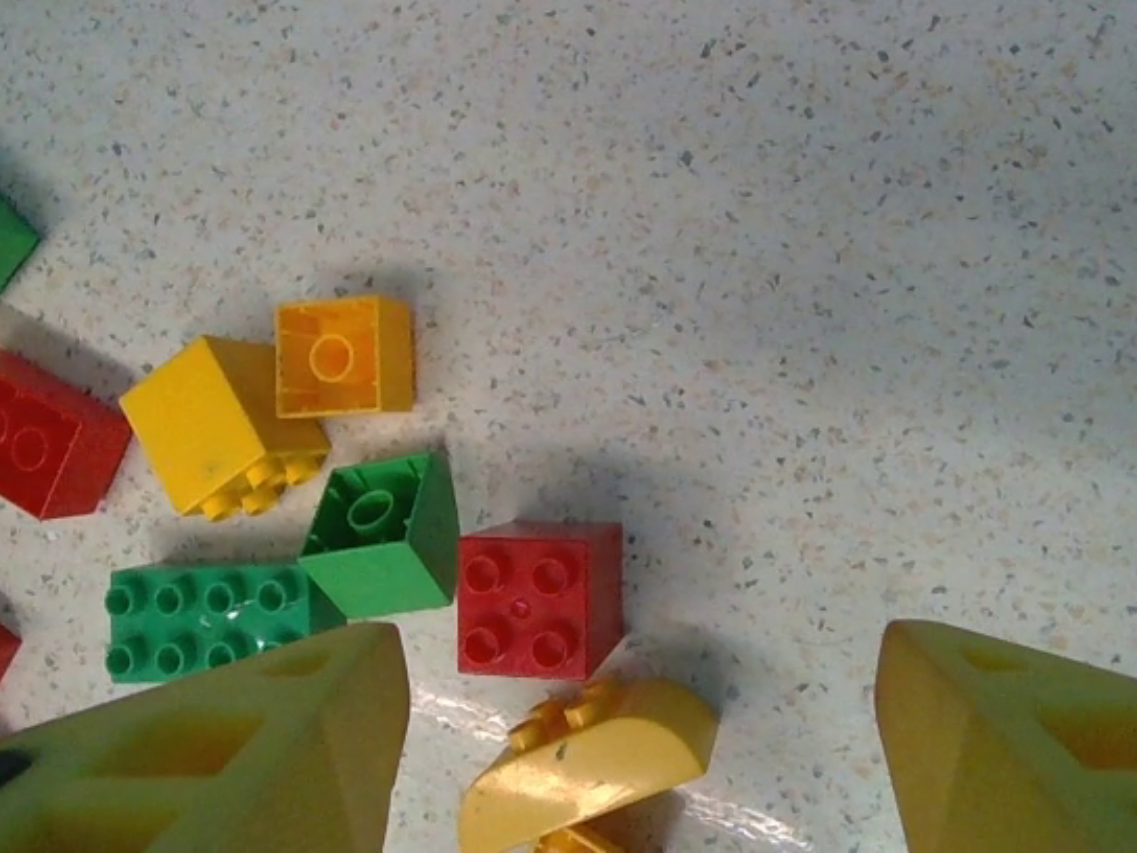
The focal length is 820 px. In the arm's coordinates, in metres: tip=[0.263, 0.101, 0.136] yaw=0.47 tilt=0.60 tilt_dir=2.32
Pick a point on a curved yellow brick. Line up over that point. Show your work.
Curved yellow brick: at (584, 759)
Spot straight below the gripper: (729, 545)
Offset right in the picture ≈ -0.032 m
Offset up in the picture ≈ -0.045 m
Picture right, in the arm's axes = (cos(yaw), sin(yaw)) = (cos(0.47), sin(0.47)) = (0.892, 0.453)
Picture up, in the arm's axes = (-sin(yaw), cos(yaw)) = (-0.453, 0.892)
Move = offset right × picture right + offset up × picture up = -0.032 × (0.892, 0.453) + (-0.045) × (-0.453, 0.892) = (-0.008, -0.055) m
Target = tip + move = (0.263, 0.101) + (-0.008, -0.055) = (0.255, 0.046) m
Distance to move = √((-0.008)² + (-0.055)²) = 0.056 m
Lined up already (within 0.02 m)? 0.056 ≥ 0.02, so no
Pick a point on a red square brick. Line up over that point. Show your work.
Red square brick: at (540, 598)
Spot straight below the gripper: (729, 545)
Offset right in the picture ≈ -0.040 m
Offset up in the picture ≈ -0.009 m
Picture right, in the arm's axes = (cos(yaw), sin(yaw)) = (cos(0.47), sin(0.47)) = (0.892, 0.453)
Picture up, in the arm's axes = (-sin(yaw), cos(yaw)) = (-0.453, 0.892)
Move = offset right × picture right + offset up × picture up = -0.040 × (0.892, 0.453) + (-0.009) × (-0.453, 0.892) = (-0.032, -0.026) m
Target = tip + move = (0.263, 0.101) + (-0.032, -0.026) = (0.231, 0.075) m
Distance to move = √((-0.032)² + (-0.026)²) = 0.041 m
Lined up already (within 0.02 m)? 0.041 ≥ 0.02, so no
